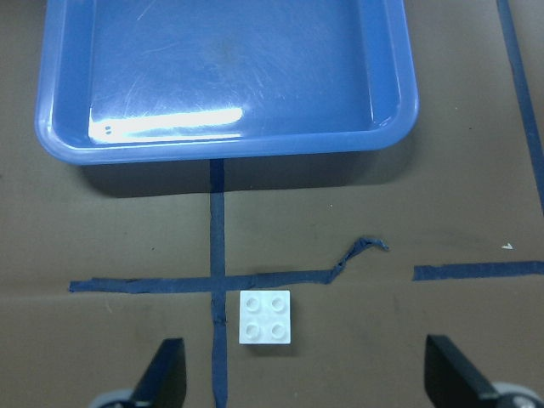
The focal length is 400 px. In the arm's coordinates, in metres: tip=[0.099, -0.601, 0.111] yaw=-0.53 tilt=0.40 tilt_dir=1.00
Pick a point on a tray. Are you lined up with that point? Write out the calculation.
Tray: pixel (221, 150)
Spot straight below the gripper: (292, 338)
Offset right in the image ≈ -0.044 m
Offset up in the image ≈ 0.118 m
Image right, in the arm's axes = (cos(yaw), sin(yaw)) = (cos(-0.53), sin(-0.53)) = (0.863, -0.506)
Image up, in the arm's axes = (-sin(yaw), cos(yaw)) = (0.506, 0.863)
Move = offset right × image right + offset up × image up = -0.044 × (0.863, -0.506) + 0.118 × (0.506, 0.863) = (0.022, 0.124) m
New position = tip + move = (0.099, -0.601) + (0.022, 0.124) = (0.121, -0.477) m
Length of the move = √(0.022² + 0.124²) = 0.126 m
Lined up (within 0.02 m)? 0.126 ≥ 0.02, so no
